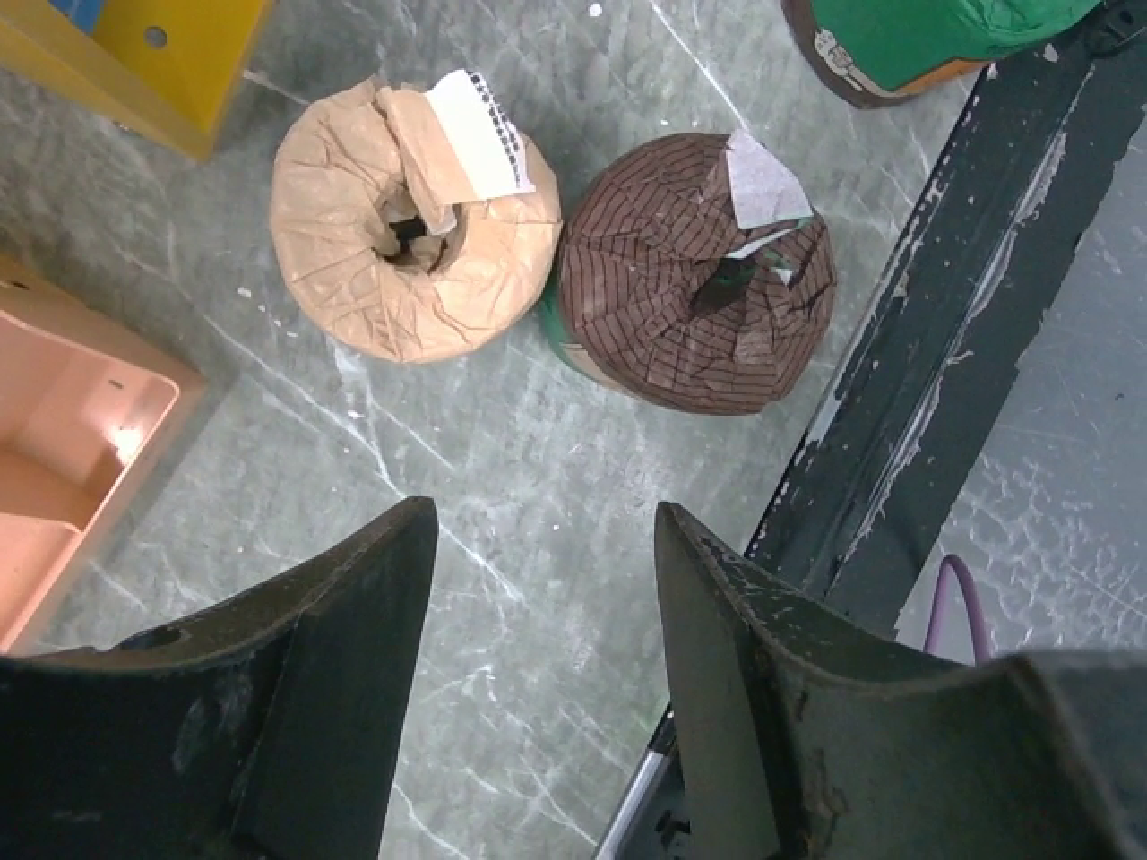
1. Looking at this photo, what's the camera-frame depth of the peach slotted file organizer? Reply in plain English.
13.9 in from the camera.
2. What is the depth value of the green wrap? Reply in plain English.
Roughly 11.0 in.
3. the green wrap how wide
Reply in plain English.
About 4.6 in across.
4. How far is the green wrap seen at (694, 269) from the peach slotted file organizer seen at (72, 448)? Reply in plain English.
Just about 12.6 in.
